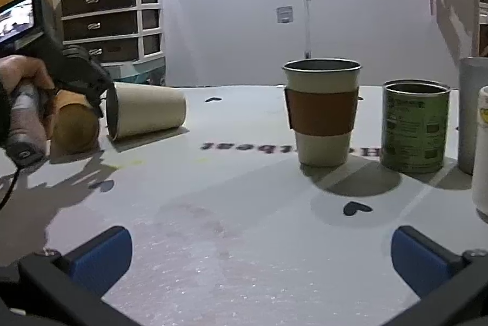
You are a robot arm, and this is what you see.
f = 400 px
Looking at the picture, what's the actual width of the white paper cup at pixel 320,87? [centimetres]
About 6.8 centimetres.
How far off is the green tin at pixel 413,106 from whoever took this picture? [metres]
Approximately 0.367 metres.
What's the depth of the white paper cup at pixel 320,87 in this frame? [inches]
Estimated at 15.0 inches.
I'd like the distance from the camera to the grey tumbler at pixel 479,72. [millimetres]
Estimated at 333 millimetres.
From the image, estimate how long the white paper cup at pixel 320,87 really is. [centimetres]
That's around 12.0 centimetres.
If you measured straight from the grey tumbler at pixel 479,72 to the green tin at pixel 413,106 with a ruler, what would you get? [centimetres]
Somewhere around 7.3 centimetres.
